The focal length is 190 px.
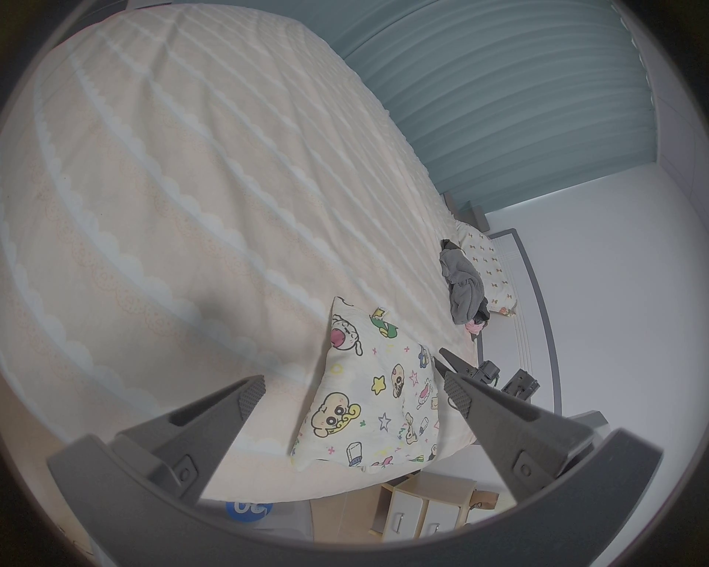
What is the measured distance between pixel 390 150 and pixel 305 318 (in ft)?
2.22

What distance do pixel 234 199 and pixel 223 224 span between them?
35mm

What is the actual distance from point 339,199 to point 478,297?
644 mm

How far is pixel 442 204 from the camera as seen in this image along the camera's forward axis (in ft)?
3.84

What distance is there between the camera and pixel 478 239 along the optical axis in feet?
3.87

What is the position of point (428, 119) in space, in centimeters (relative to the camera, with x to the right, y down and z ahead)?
(52.3, -113.2, 101.4)

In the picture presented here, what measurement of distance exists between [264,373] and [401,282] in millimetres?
313

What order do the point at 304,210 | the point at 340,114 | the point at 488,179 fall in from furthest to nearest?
the point at 488,179, the point at 340,114, the point at 304,210

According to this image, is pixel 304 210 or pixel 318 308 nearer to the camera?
pixel 318 308

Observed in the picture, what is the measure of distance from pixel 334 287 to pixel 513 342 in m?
1.20

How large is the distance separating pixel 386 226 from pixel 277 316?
315 millimetres

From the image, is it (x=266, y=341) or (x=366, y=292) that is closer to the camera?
(x=266, y=341)

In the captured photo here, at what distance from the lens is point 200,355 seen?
0.395ft

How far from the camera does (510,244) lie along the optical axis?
1213 millimetres

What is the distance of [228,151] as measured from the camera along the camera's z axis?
0.17 metres

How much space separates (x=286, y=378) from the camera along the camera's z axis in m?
0.17

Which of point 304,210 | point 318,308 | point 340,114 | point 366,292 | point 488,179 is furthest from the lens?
point 488,179

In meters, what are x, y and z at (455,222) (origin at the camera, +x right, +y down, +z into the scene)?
(0.728, -0.433, 1.236)

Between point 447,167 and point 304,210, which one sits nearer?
point 304,210

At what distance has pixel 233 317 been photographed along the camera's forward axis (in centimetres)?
14.9

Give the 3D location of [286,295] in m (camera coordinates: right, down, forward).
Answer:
(-0.070, 0.013, 0.195)

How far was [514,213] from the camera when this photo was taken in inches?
51.94

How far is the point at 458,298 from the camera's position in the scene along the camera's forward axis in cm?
66.7
